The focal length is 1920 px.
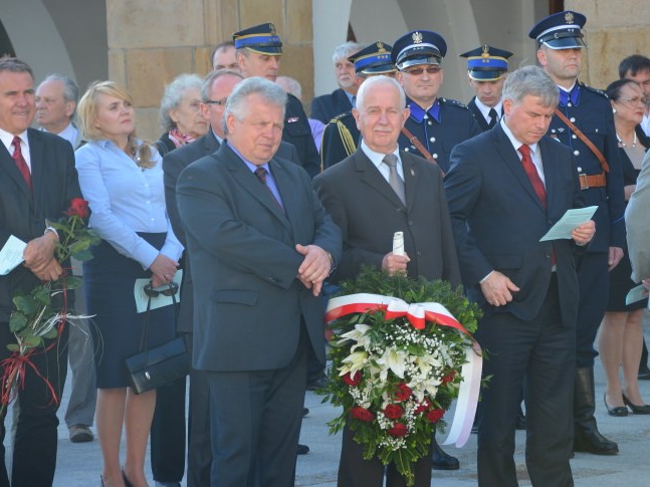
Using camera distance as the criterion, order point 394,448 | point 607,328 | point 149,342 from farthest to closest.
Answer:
1. point 607,328
2. point 149,342
3. point 394,448

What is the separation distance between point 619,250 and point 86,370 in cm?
319

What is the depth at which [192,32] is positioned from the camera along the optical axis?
15971 millimetres

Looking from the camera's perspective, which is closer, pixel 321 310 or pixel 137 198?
pixel 321 310

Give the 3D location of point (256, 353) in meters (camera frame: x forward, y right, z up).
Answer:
(7.31, -0.26, -0.42)

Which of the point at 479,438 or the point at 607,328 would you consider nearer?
the point at 479,438

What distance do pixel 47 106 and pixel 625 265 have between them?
3.74 m

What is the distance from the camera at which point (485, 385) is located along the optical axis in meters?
7.89

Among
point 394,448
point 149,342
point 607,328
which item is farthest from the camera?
point 607,328

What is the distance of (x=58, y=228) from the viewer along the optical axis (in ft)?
27.3

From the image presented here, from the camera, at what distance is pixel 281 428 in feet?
24.7

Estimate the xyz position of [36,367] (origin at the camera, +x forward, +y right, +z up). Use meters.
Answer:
(8.37, -1.26, -0.54)

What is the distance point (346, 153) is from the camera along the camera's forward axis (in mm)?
10522

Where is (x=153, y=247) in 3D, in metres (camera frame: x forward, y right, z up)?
(9.16, -0.82, -0.02)

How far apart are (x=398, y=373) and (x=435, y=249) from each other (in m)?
0.92

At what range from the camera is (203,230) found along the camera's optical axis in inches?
289

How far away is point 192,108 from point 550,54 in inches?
77.5

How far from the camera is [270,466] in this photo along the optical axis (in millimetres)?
7523

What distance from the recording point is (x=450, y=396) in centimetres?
754

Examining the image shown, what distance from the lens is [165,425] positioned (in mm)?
9211

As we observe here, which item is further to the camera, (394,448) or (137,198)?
(137,198)

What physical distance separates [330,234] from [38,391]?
1637 mm

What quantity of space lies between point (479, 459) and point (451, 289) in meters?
0.89
